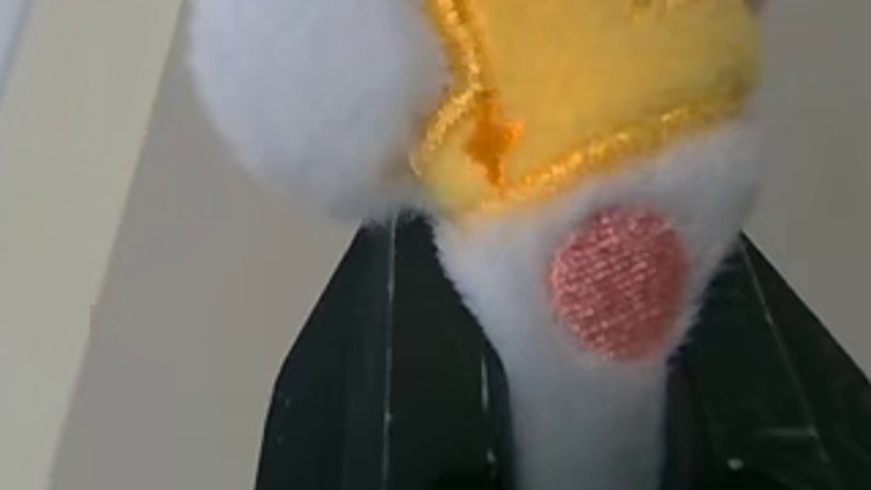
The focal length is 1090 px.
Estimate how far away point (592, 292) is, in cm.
6.3
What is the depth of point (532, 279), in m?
0.064
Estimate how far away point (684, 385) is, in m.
0.062
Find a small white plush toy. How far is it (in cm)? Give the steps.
Pixel: (494, 4)
Endpoints: (193, 69), (738, 232)
Apparent size = √((738 - 193)² + (232 - 69)²) = 569 px
Real size ≈ 3.8 cm
Depth = focal length × real size / apparent size = 1090 × 3.8 / 569 = 7.3 cm
